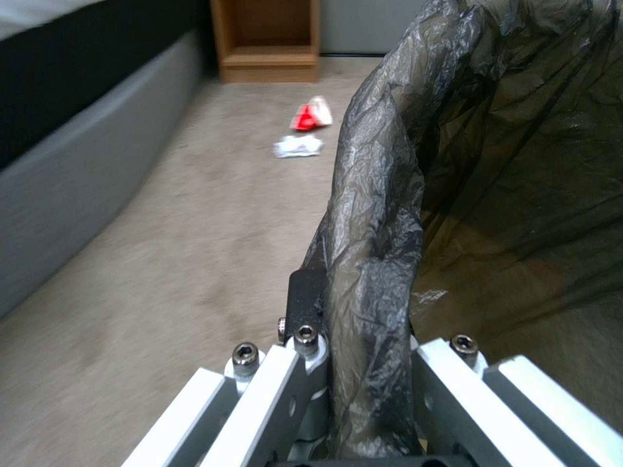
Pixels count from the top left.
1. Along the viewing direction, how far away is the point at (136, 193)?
It's about 80.3 cm away.
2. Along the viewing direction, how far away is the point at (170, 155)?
It's about 92.1 cm away.
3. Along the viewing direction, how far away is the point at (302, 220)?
It's about 74.7 cm away.
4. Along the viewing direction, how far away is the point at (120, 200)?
It's about 76.7 cm away.
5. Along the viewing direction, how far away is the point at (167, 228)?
It's about 72.8 cm away.
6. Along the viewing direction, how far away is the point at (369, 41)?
It's about 149.2 cm away.
